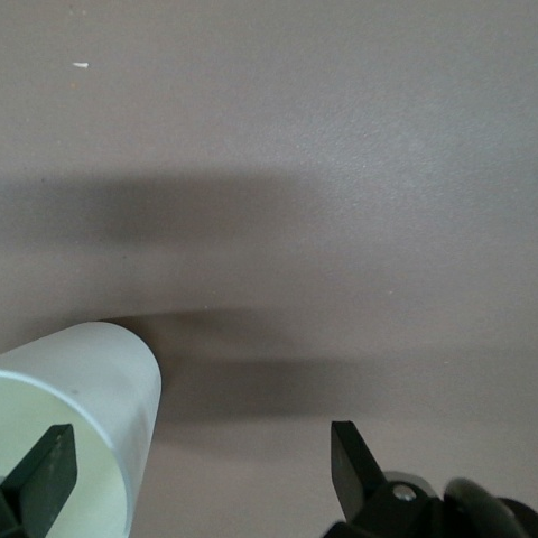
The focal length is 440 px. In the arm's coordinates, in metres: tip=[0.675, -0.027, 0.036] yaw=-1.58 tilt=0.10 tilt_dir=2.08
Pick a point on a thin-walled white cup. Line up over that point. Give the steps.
Thin-walled white cup: at (87, 376)
Where the gripper would land: (214, 386)
Gap right in the image: about -0.032 m
Gap up in the image: about 0.031 m
Image right, in the arm's axes = (cos(yaw), sin(yaw)) = (cos(-1.58), sin(-1.58)) = (-0.009, -1.000)
Image up, in the arm's axes = (-sin(yaw), cos(yaw)) = (1.000, -0.009)
Move = gap right * image right + gap up * image up = -0.032 * (-0.009, -1.000) + 0.031 * (1.000, -0.009) = (0.031, 0.032) m
Target = tip + move = (0.675, -0.027) + (0.031, 0.032) = (0.706, 0.005) m
Distance to move = sqrt(0.031^2 + 0.032^2) = 0.045 m
Lined up already (within 0.02 m)? 0.045 >= 0.02, so no
